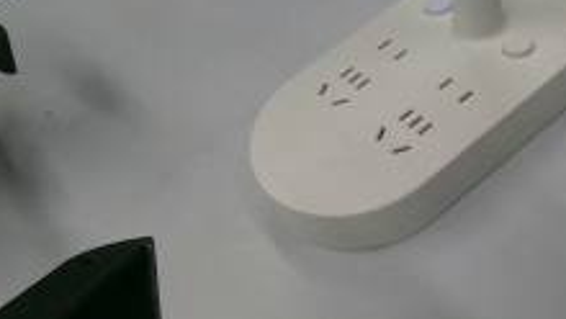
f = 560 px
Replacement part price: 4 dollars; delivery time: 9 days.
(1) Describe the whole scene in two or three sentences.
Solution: A white power strip with rounded ends lies on a pale grey surface, reaching out of view at the upper right. Its top has groups of dark socket slots, with two round buttons and a short upright post near the top edge of the photo. Dark gripper parts show at the left and bottom left.
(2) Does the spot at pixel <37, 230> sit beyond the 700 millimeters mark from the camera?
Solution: no
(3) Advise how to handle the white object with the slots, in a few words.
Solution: Keep it dry; poke nothing into slots.
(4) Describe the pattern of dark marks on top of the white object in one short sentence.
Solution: Short dark slots are arranged in two similar groups, some parallel and some angled.
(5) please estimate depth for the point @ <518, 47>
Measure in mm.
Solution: The depth is 242 millimeters.
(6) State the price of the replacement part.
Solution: 4 dollars
